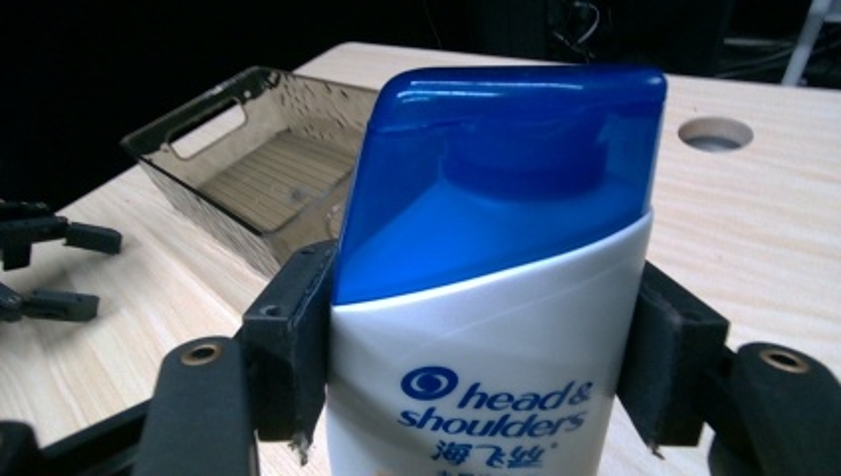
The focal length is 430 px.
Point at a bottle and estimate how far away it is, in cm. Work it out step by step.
Location: (494, 238)
Edges: (339, 255), (637, 287)
Span in pixels = sqrt((637 - 339)**2 + (287 - 255)**2) = 300 px
Actual span ~ 5.1 cm
Depth = focal length * actual span / span in pixels = 430 * 5.1 / 300 = 7.3 cm
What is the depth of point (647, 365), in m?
0.08
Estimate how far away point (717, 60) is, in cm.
123.9
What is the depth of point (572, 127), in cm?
6.2
